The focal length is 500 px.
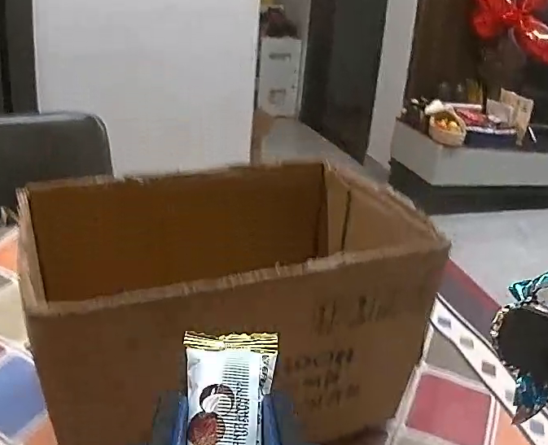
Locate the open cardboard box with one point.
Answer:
(230, 313)

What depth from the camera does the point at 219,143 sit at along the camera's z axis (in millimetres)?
1419

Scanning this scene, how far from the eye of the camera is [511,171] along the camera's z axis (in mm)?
2388

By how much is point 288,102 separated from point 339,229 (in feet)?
10.95

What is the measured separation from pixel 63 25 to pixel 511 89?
230.5cm

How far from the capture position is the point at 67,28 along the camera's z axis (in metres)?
1.10

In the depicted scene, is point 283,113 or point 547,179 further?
point 283,113

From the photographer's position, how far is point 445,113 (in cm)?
220.7

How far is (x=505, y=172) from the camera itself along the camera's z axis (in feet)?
7.82

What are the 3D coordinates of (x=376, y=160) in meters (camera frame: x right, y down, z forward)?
(0.576, -0.351, 2.764)

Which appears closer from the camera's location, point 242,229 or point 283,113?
point 242,229

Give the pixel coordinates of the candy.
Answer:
(532,288)

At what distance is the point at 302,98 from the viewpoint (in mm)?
3568

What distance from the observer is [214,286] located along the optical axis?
0.21 m

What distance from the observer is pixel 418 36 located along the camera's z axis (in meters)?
2.30

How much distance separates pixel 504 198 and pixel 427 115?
26.97 inches

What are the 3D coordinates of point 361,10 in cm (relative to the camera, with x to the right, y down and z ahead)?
(54.6, -129.1, 283.4)

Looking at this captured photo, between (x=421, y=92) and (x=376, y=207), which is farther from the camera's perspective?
(x=421, y=92)

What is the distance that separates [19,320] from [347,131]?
290.3cm
